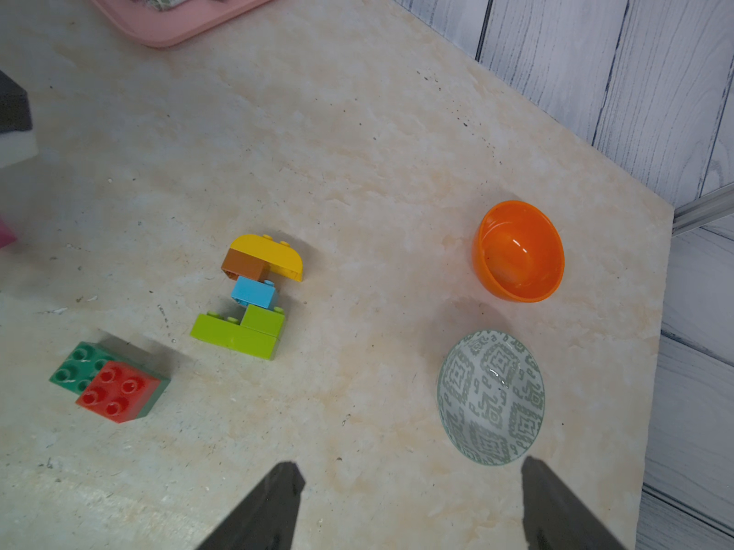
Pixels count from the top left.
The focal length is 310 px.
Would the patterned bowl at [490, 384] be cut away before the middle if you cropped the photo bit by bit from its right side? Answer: yes
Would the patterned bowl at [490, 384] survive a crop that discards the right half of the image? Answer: no
